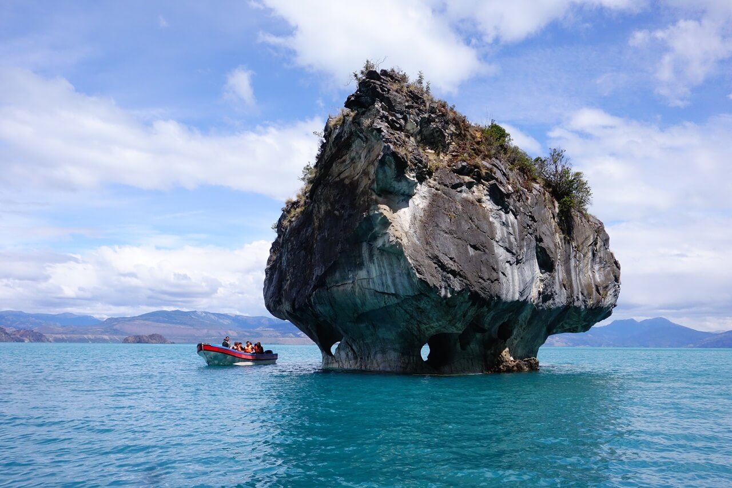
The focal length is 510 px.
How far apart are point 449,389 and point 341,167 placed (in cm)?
1486

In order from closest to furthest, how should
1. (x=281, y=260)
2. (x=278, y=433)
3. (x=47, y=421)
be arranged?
(x=278, y=433), (x=47, y=421), (x=281, y=260)

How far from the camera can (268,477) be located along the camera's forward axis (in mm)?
11820

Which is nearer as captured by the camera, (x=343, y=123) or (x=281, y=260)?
(x=343, y=123)

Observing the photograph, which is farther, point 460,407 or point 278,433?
point 460,407

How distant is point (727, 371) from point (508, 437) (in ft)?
155

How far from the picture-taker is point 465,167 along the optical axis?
32.2 meters

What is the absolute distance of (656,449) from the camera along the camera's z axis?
14.7 m

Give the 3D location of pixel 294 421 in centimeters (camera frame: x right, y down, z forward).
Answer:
(-257, 638, 1822)

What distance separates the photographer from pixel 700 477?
12.2 meters

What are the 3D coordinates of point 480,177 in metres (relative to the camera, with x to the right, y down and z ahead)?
(7.31, -4.25, 32.56)

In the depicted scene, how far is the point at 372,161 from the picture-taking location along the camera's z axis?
29266 mm

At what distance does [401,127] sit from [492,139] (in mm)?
8929

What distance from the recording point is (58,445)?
50.8 ft

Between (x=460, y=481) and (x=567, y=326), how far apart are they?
3585 centimetres

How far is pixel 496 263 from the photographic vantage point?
30578 millimetres

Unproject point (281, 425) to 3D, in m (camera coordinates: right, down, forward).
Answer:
(-2.96, 6.32, 17.72)

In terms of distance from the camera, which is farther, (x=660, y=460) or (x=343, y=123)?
(x=343, y=123)

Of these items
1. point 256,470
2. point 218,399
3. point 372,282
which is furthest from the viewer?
point 372,282

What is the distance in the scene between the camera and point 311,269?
1352 inches

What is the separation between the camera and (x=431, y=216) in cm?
2961

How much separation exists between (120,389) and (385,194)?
63.8 ft

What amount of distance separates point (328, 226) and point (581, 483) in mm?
23215
